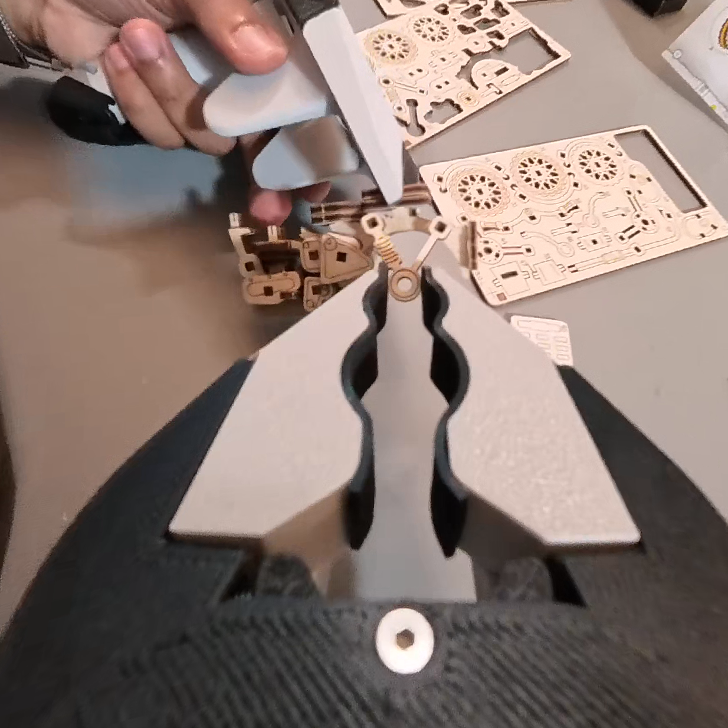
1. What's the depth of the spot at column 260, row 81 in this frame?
I'd estimate 0.159 meters.
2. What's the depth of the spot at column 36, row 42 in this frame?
I'd estimate 0.206 meters.
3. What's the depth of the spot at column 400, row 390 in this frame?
I'd estimate 0.202 meters.
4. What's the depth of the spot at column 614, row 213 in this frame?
I'd estimate 0.246 meters.
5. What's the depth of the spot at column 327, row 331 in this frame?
I'd estimate 0.104 meters.
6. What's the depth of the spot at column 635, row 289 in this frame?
I'd estimate 0.231 meters.
